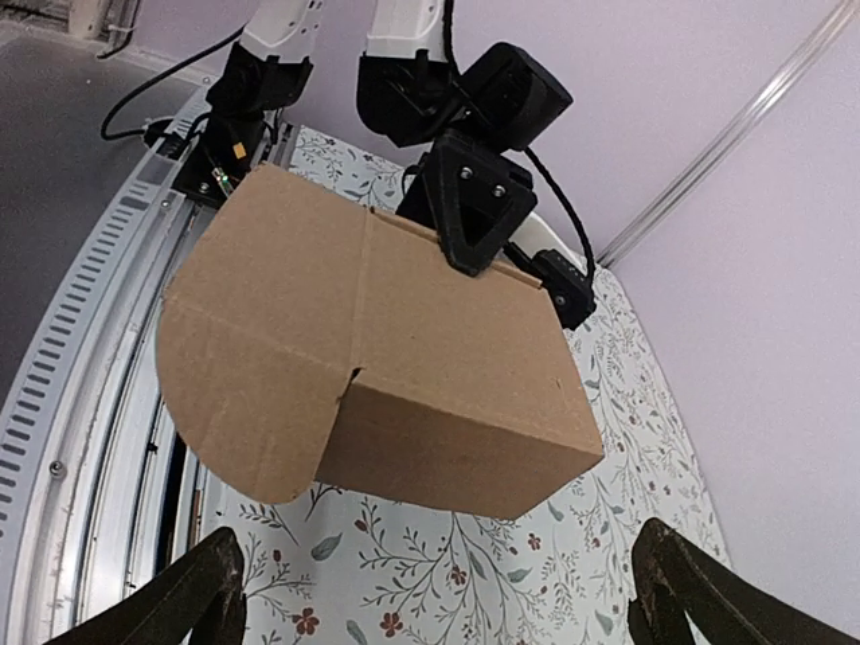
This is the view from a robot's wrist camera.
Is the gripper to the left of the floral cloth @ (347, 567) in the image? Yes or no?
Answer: No
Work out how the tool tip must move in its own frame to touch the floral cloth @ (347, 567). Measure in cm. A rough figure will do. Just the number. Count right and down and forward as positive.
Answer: (-6, 19, 13)
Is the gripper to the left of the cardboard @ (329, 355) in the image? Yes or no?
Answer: No
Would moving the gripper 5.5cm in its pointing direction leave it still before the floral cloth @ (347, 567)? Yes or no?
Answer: Yes
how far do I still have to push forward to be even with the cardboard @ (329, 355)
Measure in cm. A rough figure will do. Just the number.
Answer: 5
